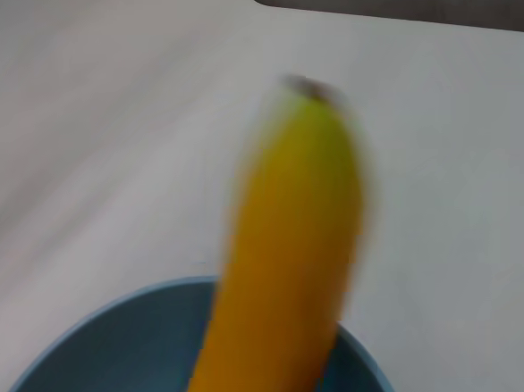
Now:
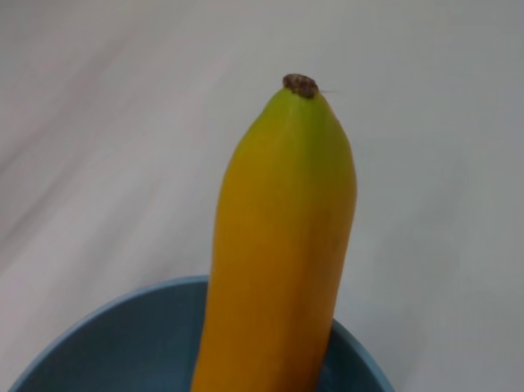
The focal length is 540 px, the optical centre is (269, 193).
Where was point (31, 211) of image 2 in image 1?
[2, 218]
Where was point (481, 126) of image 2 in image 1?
[409, 155]
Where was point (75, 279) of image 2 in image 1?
[39, 281]
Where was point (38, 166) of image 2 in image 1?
[12, 177]
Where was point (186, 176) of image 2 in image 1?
[148, 190]
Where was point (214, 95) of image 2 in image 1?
[179, 119]
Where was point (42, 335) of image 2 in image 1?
[5, 329]
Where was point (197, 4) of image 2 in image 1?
[170, 36]
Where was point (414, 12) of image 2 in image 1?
[362, 54]
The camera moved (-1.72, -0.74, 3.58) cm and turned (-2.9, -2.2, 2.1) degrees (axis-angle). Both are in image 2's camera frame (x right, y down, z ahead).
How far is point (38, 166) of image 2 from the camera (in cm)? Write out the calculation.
In image 1: (12, 177)
Lens distortion: small
With the camera's turn undone = (12, 177) rotated by (2.9, 2.2, -2.1) degrees = (36, 159)
Disparity in y = 159 - 166 = -7 px, too small to triangulate
Estimated depth ≈ 38.5 cm
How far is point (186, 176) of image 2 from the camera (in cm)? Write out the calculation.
In image 1: (148, 190)
Lens distortion: small
With the camera's turn undone = (148, 190) rotated by (2.9, 2.2, -2.1) degrees = (169, 167)
Disparity in x = 169 - 186 = -17 px
Pixels from centre = 169 - 269 = -100 px
Depth = (focal length · move right - pixels from centre · move ahead) / disparity = (540 · (-1.72) - (-100) · 3.58) / (-17) = (-928.8 - (-358)) / (-17) = -570.8 / (-17) = 33.6 cm
